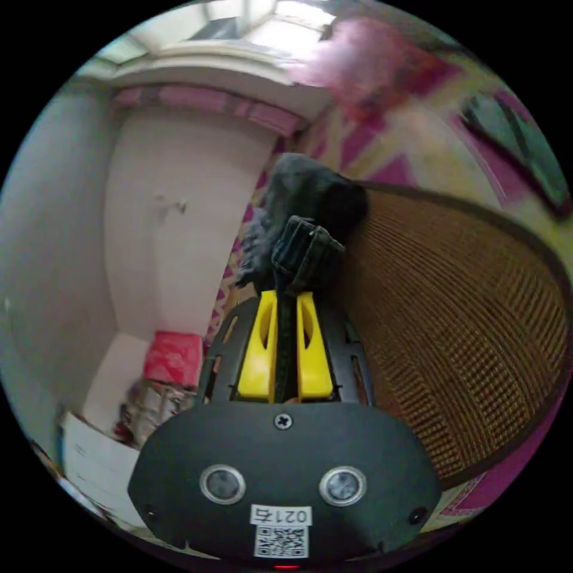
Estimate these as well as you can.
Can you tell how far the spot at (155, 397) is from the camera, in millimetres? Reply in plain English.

Seen from the camera, the spot at (155, 397) lies at a depth of 2227 millimetres.

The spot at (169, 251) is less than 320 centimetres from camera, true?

yes

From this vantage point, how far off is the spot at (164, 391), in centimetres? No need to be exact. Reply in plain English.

The spot at (164, 391) appears at a camera distance of 239 centimetres.

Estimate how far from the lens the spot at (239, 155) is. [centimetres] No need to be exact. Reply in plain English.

The spot at (239, 155) appears at a camera distance of 156 centimetres.

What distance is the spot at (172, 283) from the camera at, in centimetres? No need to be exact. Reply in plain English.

From where the picture was taken, the spot at (172, 283) is about 238 centimetres away.

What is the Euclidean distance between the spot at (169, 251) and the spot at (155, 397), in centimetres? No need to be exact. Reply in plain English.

The actual distance between the spot at (169, 251) and the spot at (155, 397) is close to 272 centimetres.

